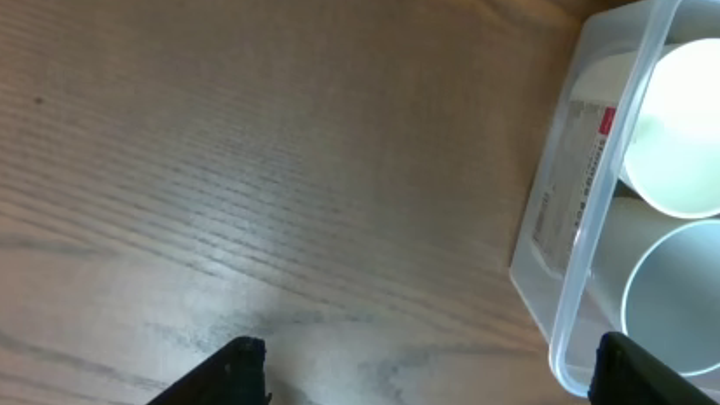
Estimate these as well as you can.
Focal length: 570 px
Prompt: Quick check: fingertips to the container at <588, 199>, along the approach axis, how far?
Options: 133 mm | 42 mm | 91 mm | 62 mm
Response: 133 mm

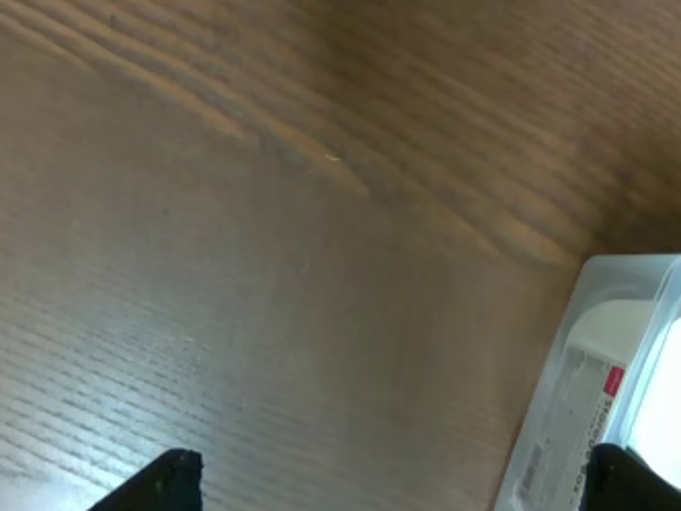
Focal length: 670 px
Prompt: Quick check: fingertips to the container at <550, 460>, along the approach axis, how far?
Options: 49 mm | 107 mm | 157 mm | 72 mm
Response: 157 mm

